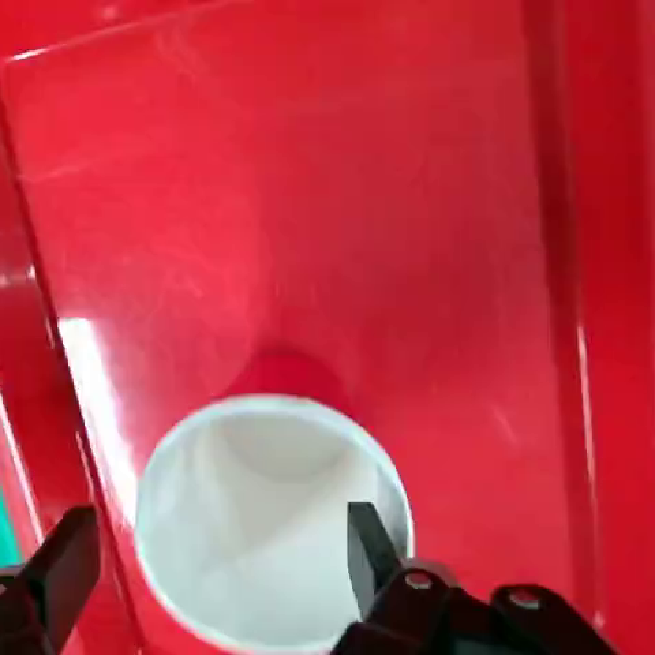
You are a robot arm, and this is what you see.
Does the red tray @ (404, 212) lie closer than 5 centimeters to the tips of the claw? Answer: Nope.
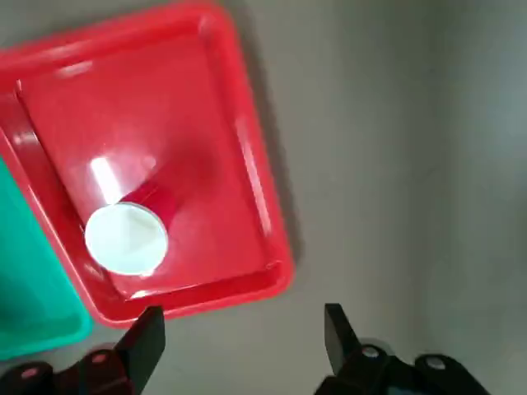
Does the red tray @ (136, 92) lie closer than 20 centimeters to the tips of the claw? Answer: Nope.
